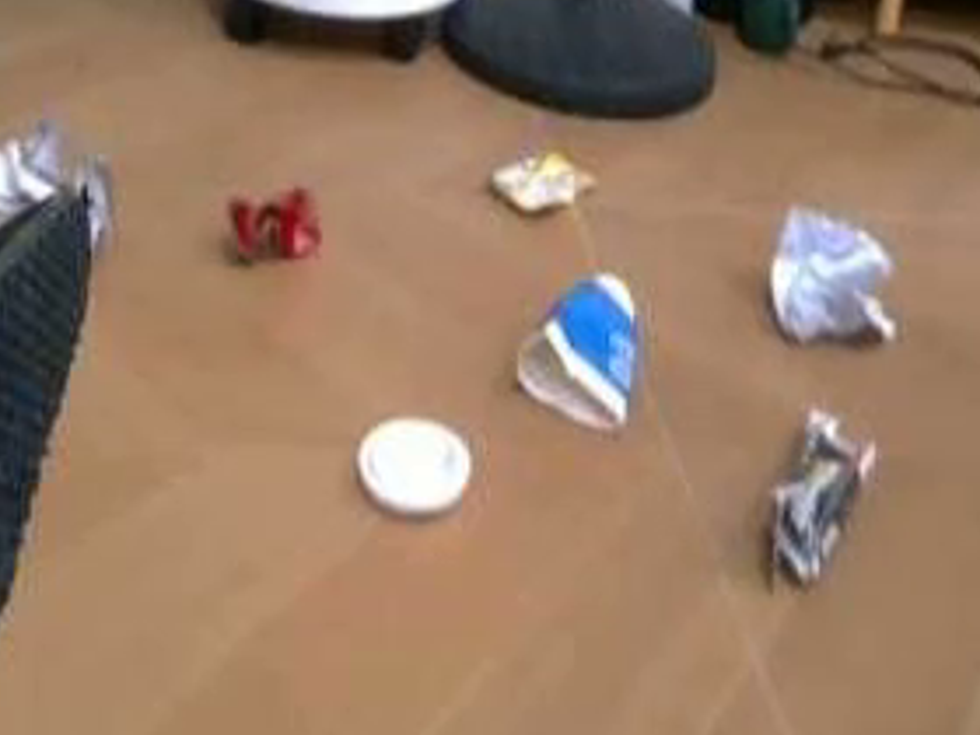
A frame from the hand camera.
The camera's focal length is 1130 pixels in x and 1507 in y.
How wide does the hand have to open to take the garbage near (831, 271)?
11.9cm

